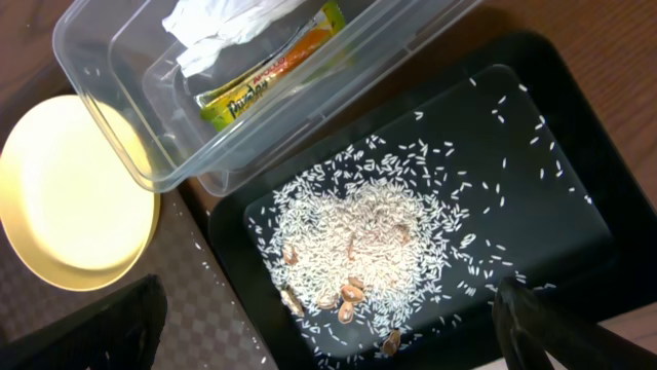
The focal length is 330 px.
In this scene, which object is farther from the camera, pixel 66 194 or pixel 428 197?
pixel 66 194

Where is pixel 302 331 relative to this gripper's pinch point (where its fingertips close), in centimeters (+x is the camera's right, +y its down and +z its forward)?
(-2.0, 9.3, 19.3)

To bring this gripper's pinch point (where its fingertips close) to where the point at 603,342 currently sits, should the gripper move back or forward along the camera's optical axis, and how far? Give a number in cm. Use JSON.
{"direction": "back", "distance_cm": 3.3}

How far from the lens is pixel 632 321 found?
229mm

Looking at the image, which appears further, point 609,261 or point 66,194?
point 66,194

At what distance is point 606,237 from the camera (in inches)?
9.09

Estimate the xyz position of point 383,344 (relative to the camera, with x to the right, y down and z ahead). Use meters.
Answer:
(0.047, 0.132, 0.272)

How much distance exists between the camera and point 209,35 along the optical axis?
0.26 metres

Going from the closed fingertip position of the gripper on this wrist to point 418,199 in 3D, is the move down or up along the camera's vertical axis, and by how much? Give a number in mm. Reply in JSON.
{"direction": "up", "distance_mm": 22}

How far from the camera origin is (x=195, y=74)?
0.27 meters

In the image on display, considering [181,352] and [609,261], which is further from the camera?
[181,352]

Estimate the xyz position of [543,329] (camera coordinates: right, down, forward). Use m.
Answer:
(0.050, 0.033, 0.075)

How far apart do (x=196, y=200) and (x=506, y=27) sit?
28.9 cm

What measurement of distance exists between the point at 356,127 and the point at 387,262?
0.359 feet

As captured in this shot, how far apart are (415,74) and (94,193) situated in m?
0.32

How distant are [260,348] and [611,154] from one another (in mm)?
301

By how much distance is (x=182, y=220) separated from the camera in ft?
1.01

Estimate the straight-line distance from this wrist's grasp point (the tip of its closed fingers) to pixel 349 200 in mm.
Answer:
179

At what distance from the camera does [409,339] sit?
0.27 metres

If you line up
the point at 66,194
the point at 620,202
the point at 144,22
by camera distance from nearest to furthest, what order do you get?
1. the point at 620,202
2. the point at 144,22
3. the point at 66,194

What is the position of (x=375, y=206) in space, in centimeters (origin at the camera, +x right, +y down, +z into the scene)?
(4.0, 1.8, 26.7)

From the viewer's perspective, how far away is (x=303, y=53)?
0.838ft

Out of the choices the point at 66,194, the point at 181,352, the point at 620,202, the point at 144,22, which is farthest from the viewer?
the point at 66,194

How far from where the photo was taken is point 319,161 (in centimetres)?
27.6

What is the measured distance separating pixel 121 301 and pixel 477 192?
236 mm

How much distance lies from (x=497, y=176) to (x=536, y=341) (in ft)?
0.62

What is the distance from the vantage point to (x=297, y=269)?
0.28 meters
